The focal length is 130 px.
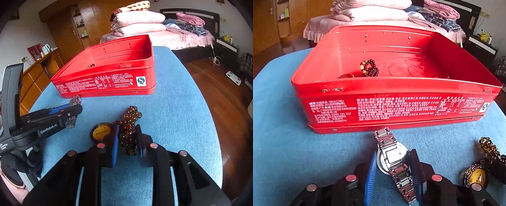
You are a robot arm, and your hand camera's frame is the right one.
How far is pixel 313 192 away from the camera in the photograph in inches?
2.30

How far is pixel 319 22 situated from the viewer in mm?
1250

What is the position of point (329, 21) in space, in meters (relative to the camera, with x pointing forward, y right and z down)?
(1.074, -0.507, -0.800)

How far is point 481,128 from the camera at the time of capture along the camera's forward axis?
5.96 inches

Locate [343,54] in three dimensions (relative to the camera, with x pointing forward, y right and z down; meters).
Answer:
(0.290, -0.085, -0.113)

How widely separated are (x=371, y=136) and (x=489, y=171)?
0.470 feet

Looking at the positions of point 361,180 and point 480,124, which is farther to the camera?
point 480,124

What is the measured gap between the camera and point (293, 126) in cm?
14.3

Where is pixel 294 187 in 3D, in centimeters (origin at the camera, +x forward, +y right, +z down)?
(9.1, -8.6, 7.7)

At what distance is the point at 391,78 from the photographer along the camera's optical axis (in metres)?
0.101

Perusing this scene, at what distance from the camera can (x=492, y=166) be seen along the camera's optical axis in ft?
0.304

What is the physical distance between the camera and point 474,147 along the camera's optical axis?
129 millimetres

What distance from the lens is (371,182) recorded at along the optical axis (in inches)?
3.08

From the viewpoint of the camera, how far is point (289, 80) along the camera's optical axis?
217 millimetres

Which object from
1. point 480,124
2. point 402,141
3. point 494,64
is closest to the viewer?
point 402,141

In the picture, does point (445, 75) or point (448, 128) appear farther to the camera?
point (445, 75)

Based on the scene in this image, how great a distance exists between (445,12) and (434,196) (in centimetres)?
177.1

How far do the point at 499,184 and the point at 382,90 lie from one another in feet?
0.573

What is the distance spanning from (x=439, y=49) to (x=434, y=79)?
219 mm

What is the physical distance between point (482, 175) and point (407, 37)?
0.305 meters

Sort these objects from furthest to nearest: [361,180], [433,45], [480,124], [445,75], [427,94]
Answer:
[433,45] → [445,75] → [480,124] → [427,94] → [361,180]

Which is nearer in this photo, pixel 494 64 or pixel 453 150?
pixel 453 150

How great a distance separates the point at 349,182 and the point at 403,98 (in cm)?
8.0
